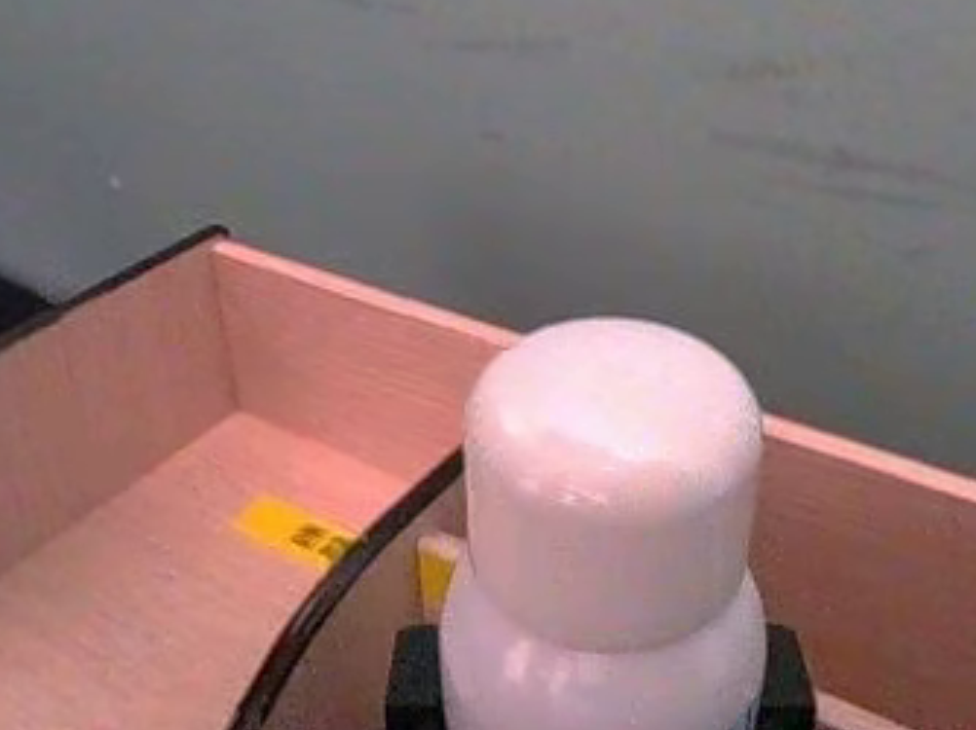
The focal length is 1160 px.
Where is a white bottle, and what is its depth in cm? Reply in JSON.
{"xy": [603, 611], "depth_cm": 12.2}
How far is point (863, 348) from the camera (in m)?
0.300
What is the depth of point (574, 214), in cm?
33.8
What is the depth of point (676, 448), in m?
0.118
